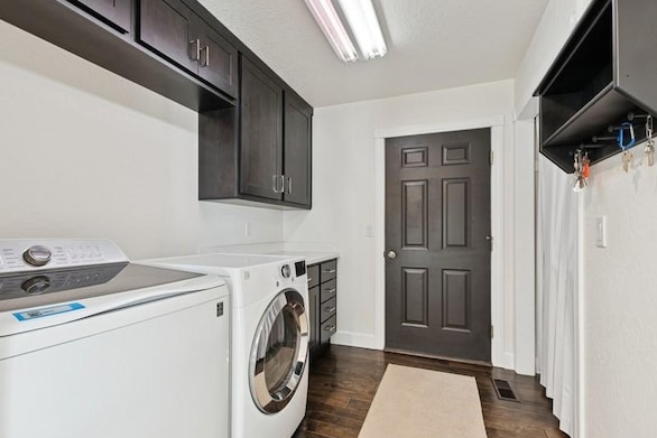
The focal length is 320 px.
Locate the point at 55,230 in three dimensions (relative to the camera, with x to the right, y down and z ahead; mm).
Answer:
(-1204, 50, 1409)

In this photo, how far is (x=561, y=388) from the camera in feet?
6.14

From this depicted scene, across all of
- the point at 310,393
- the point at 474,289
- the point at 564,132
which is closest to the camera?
the point at 564,132

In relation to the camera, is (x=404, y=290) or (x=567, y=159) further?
(x=404, y=290)

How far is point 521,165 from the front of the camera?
2.64 meters

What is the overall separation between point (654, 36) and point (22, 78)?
7.01ft

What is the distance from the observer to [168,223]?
77.6 inches

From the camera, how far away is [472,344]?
2789mm

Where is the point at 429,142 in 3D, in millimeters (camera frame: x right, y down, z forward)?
(913, -685, 2965)

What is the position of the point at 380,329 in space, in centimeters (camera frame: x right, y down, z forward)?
(49, 105, 305)

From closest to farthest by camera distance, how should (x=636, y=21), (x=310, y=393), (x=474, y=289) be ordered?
(x=636, y=21)
(x=310, y=393)
(x=474, y=289)

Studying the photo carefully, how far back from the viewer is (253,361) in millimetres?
1368

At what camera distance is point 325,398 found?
2.15 m

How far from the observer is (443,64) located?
2493mm

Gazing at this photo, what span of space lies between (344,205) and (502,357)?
1897 millimetres

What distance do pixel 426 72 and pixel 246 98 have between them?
1431mm

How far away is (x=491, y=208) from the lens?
2766mm

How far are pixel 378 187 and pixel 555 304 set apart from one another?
165 cm

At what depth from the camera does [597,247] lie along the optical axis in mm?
1353

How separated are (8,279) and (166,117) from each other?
4.10 ft

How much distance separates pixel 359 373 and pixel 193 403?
169cm

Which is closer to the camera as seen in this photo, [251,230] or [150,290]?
[150,290]
